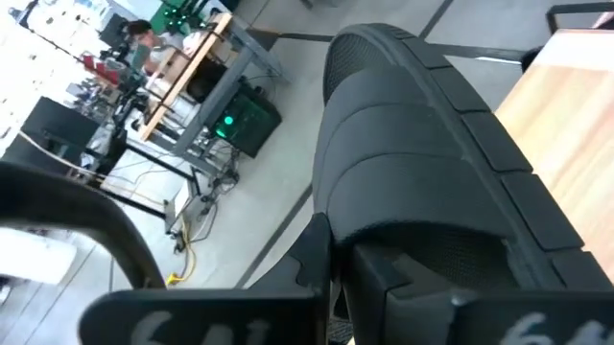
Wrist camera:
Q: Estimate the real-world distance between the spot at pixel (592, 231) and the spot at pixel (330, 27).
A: ~10 ft
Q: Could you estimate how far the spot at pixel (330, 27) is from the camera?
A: 10 ft.
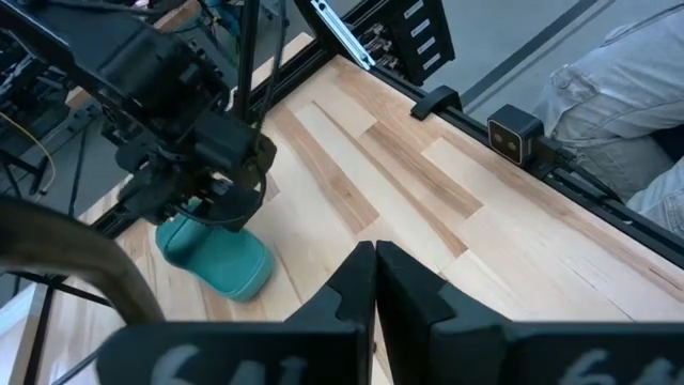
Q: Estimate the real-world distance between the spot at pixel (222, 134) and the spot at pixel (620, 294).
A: ~1 ft
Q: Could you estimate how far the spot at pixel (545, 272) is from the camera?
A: 1 ft.
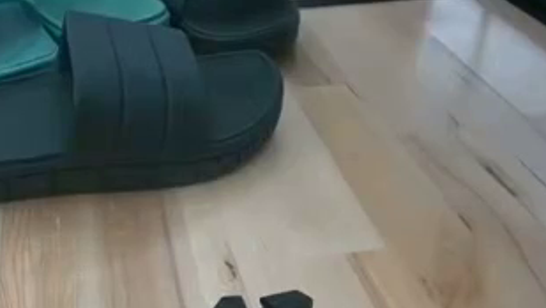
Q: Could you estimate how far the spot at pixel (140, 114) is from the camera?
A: 1 ft.
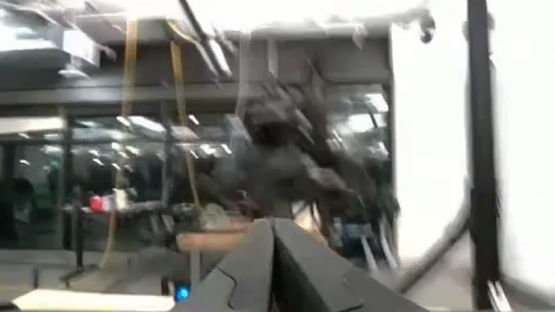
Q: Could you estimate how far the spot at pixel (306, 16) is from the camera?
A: 15 ft.
